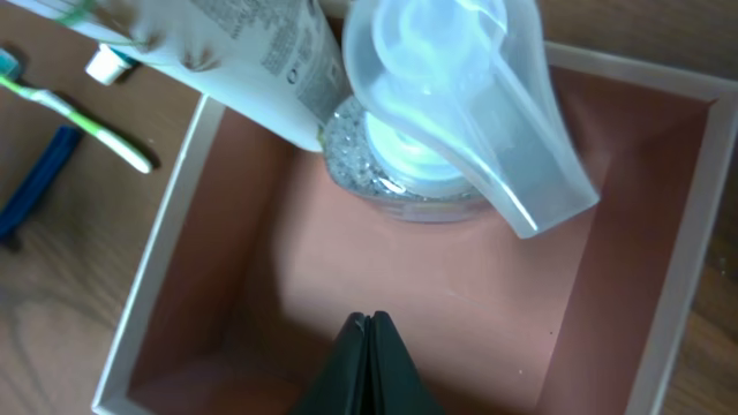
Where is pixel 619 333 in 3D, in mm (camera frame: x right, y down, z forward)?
(96, 48, 140)

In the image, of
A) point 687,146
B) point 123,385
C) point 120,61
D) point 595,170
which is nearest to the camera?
point 687,146

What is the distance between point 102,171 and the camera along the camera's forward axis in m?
0.272

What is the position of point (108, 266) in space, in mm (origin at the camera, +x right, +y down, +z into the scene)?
(-181, 43, 262)

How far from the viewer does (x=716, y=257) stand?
0.645 feet

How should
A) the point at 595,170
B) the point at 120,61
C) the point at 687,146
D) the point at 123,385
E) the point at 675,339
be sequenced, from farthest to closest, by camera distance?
the point at 120,61
the point at 595,170
the point at 123,385
the point at 687,146
the point at 675,339

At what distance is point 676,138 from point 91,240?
347 millimetres

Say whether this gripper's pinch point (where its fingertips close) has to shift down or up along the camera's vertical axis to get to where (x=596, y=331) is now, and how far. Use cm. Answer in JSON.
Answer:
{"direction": "down", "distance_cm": 1.9}

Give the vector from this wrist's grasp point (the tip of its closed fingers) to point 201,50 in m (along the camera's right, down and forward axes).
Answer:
(-0.043, -0.076, 0.003)

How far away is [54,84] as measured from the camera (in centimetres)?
28.9

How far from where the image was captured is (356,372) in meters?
0.068

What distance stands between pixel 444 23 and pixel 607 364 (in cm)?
14.1

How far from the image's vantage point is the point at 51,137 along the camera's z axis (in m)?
0.283

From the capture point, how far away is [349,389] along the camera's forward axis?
63 mm

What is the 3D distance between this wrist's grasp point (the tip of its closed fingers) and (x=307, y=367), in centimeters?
15.2

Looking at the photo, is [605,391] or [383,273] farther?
[383,273]

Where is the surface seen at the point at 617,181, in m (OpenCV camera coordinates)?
(0.130, -0.012, 0.192)

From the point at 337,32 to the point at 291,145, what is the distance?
0.097 meters

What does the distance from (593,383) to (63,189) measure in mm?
350

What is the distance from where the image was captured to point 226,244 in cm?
21.0

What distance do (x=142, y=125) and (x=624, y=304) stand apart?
1.009ft

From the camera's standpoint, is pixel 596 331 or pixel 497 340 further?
pixel 497 340

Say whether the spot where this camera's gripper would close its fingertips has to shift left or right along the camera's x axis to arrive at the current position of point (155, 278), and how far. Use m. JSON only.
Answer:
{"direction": "left", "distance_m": 0.092}

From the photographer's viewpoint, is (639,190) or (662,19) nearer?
(639,190)

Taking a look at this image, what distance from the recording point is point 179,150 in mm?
263

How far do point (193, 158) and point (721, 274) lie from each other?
0.271m

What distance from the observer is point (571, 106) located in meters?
0.173
